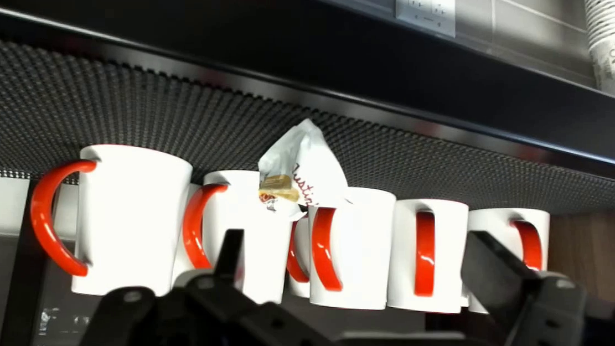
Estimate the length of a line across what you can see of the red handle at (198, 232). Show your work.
True size ≈ 6.5 cm
Opposite edges: (193, 265), (208, 184)
Size in the image = √((208 - 193)² + (265 - 184)²) = 82 px
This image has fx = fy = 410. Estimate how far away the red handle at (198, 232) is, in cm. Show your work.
Depth = focal length · true size / size in the image = 410 · 6.5 / 82 = 32.5 cm
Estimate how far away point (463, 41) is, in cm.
70.9
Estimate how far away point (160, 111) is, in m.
0.23
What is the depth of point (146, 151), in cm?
30.0
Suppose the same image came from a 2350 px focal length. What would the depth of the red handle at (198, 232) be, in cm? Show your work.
Depth = focal length · true size / size in the image = 2350 · 6.5 / 82 = 186.3 cm
